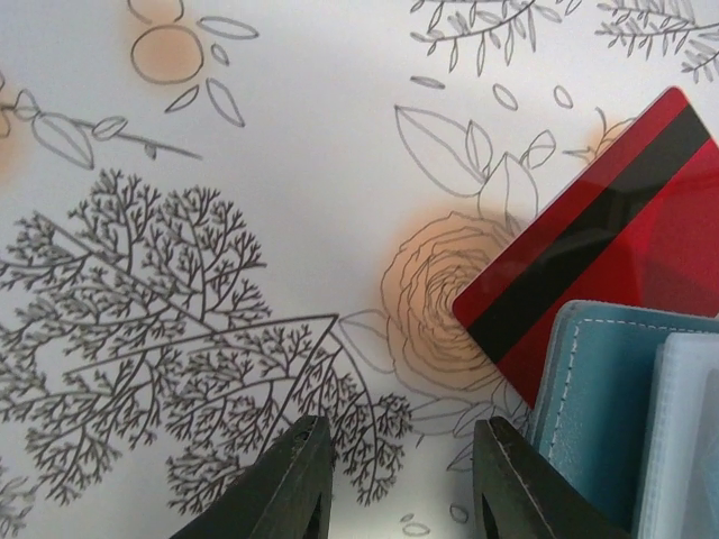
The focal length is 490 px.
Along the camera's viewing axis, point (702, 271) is 120 mm out.
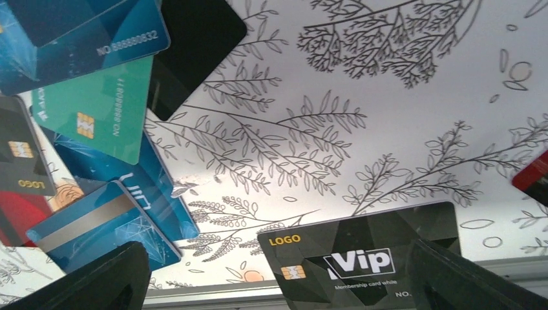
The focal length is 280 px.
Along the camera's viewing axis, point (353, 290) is 136 mm out.
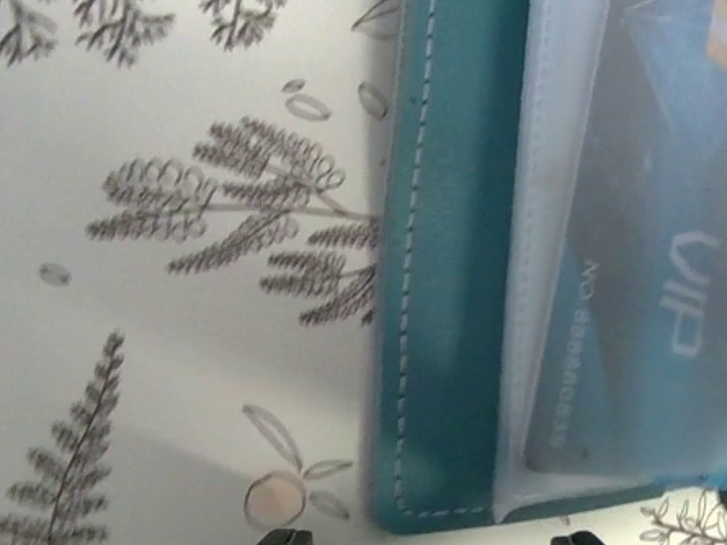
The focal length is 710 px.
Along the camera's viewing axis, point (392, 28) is 107 mm out.
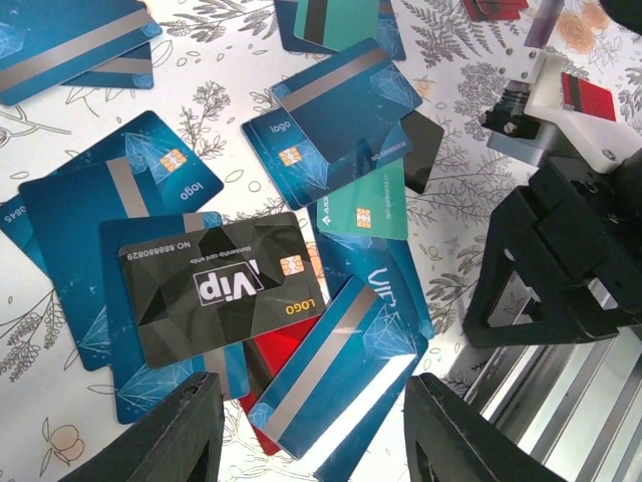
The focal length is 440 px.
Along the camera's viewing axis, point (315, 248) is 222 mm out.
